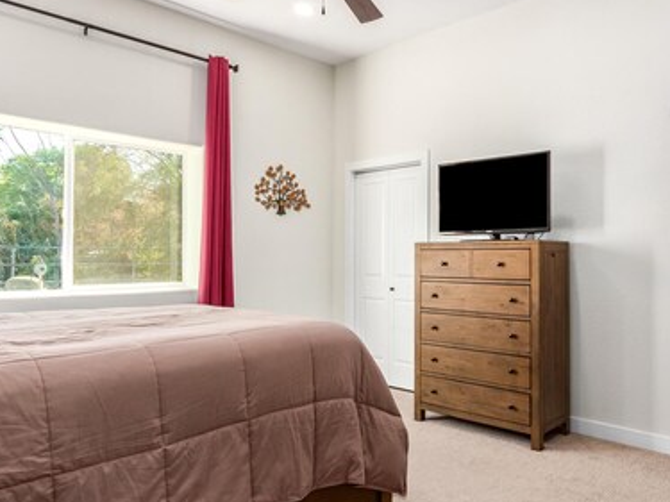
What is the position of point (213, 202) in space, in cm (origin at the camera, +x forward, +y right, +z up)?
(442, -88, 36)

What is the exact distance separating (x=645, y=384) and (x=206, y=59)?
391cm

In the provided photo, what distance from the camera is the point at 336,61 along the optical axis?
5407 millimetres

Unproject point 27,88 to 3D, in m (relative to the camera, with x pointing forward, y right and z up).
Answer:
(3.77, -1.84, 0.98)

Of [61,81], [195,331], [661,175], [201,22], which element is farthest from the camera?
[201,22]

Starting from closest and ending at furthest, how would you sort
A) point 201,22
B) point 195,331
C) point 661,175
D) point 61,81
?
1. point 195,331
2. point 661,175
3. point 61,81
4. point 201,22

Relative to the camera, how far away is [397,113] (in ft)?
16.0

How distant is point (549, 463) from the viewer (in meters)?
2.99

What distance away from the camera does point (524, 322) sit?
331 cm

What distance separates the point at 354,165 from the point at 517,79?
5.82 ft

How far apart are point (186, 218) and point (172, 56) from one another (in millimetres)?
1213

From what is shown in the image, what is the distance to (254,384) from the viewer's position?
6.12 feet

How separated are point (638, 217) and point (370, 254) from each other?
8.11ft

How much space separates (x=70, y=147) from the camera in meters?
4.16

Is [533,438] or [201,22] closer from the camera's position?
[533,438]

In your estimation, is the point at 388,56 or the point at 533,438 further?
the point at 388,56

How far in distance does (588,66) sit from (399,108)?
1734mm

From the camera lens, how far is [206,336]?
188cm

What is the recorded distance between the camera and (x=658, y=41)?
319cm

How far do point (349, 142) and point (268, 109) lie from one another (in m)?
0.80

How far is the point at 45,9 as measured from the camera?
152 inches

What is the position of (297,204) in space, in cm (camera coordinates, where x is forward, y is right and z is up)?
(516, -31, 41)
